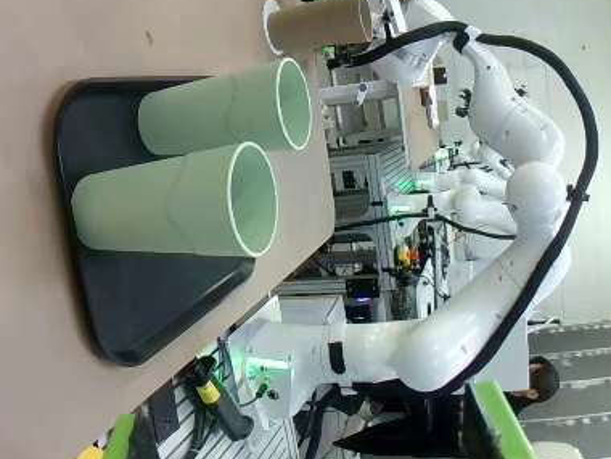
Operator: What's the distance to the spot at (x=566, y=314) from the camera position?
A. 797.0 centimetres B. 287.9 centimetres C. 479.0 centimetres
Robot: C.
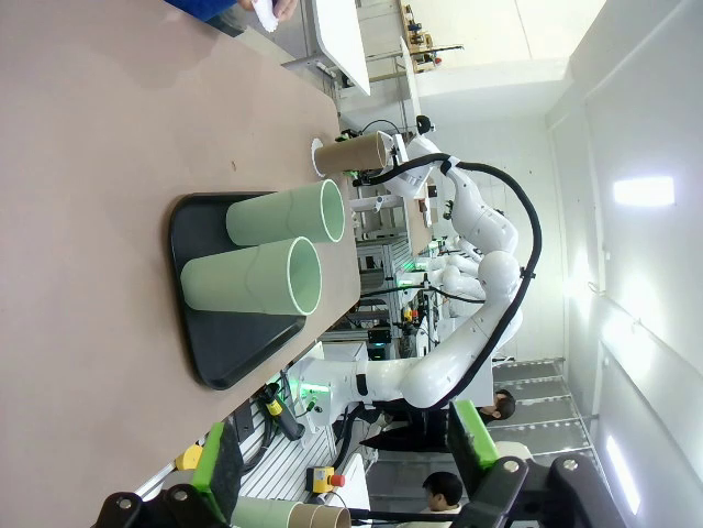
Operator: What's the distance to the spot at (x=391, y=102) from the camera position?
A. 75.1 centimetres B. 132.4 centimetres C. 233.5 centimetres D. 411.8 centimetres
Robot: D.
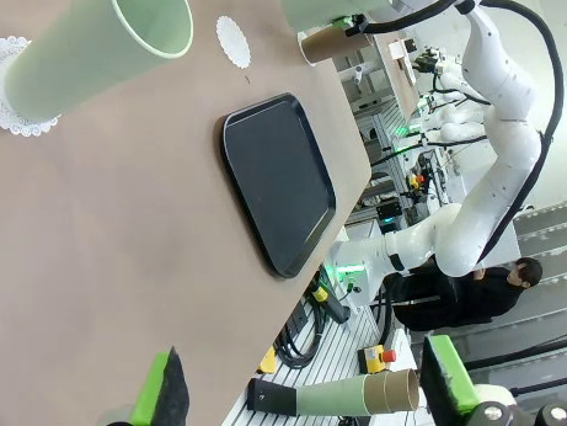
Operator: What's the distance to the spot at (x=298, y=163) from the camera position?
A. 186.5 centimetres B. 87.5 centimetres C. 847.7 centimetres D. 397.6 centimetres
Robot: B.
